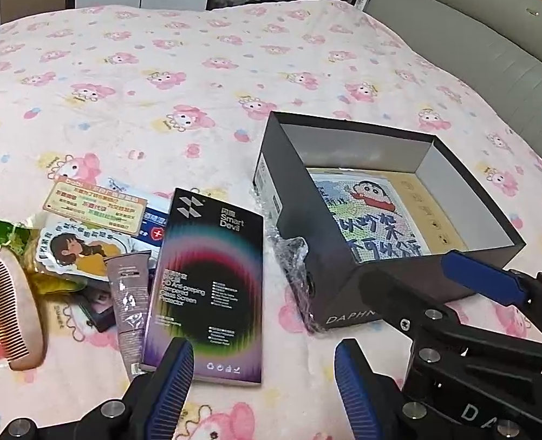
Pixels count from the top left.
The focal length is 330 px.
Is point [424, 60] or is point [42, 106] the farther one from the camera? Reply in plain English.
Point [424, 60] is further away.

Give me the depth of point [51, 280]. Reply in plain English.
Looks like 25.5 cm.

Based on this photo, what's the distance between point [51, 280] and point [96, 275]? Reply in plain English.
Straight line: 4.9 cm.

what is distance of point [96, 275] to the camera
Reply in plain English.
26.2 cm from the camera.

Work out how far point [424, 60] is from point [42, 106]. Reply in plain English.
Roughly 105.2 cm.

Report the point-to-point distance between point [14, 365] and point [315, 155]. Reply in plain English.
Looks like 42.7 cm.

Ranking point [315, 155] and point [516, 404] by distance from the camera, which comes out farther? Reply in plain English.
Point [315, 155] is the farther one.

